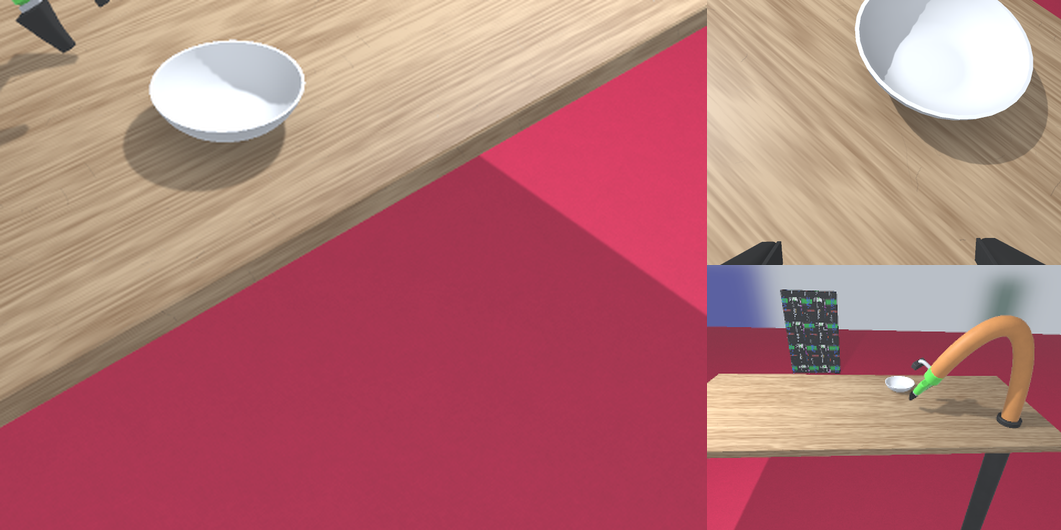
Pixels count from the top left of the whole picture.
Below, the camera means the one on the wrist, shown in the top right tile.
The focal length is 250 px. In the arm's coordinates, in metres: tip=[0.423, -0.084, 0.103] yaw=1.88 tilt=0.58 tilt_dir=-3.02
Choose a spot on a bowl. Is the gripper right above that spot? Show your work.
Bowl: pixel (945, 55)
Going straight down, the gripper lands at: (870, 247)
Gap right in the picture ≈ 0.066 m
Gap up in the picture ≈ 0.157 m
Picture right, in the arm's axes = (cos(yaw), sin(yaw)) = (cos(1.88), sin(1.88)) = (-0.304, 0.953)
Picture up, in the arm's axes = (-sin(yaw), cos(yaw)) = (-0.953, -0.304)
Move = gap right × picture right + gap up × picture up = 0.066 × (-0.304, 0.953) + 0.157 × (-0.953, -0.304) = (-0.170, 0.015) m
New position = tip + move = (0.423, -0.084) + (-0.170, 0.015) = (0.253, -0.069) m
Distance to move = √((-0.170)² + 0.015²) = 0.171 m
Lined up (within 0.02 m)? 0.171 ≥ 0.02, so no
